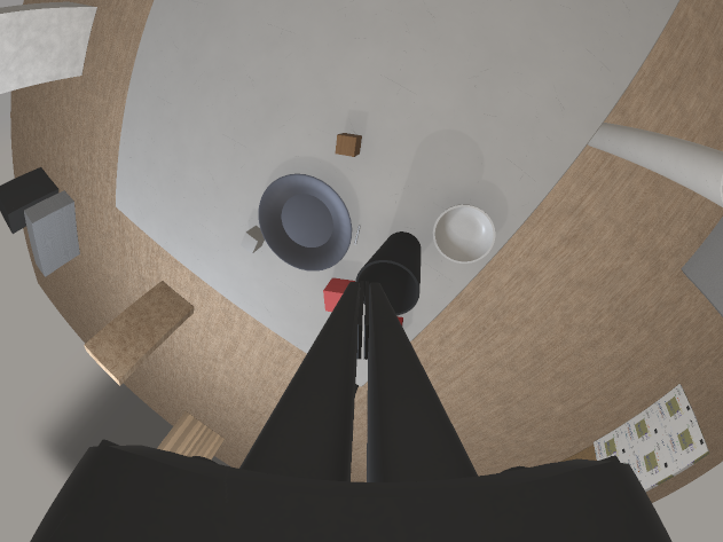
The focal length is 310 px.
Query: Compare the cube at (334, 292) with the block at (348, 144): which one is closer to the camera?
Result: block
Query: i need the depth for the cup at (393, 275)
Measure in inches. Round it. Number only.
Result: 17
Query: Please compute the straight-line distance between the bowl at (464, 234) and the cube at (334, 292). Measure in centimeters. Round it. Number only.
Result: 22
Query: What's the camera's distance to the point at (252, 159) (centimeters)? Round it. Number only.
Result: 45
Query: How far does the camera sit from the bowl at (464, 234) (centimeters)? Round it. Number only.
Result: 42
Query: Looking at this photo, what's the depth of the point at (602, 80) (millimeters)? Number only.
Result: 256
